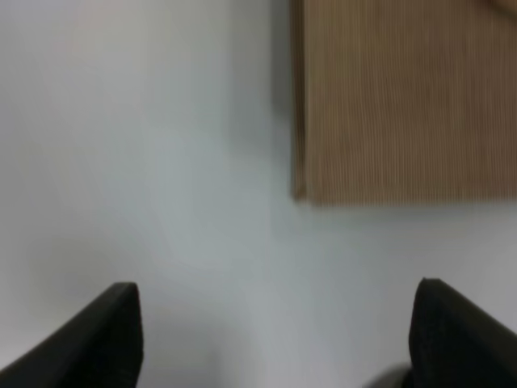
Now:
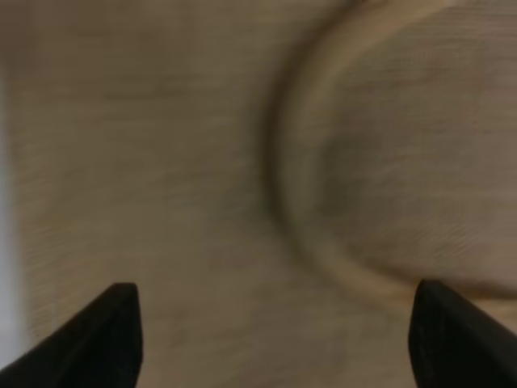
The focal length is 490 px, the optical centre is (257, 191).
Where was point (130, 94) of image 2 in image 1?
out of view
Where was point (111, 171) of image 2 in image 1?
out of view
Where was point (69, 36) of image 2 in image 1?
out of view
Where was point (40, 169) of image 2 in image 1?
out of view
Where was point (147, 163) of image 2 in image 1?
out of view
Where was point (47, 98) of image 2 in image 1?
out of view
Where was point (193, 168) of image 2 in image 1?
out of view
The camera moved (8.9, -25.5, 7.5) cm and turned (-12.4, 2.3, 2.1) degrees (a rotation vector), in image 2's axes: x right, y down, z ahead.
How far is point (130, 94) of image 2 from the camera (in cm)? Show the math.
Same point in image 1: out of view, so can't triangulate
Depth ~ 23.3 cm
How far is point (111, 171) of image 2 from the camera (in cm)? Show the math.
Same point in image 1: out of view, so can't triangulate
Depth ~ 24.2 cm
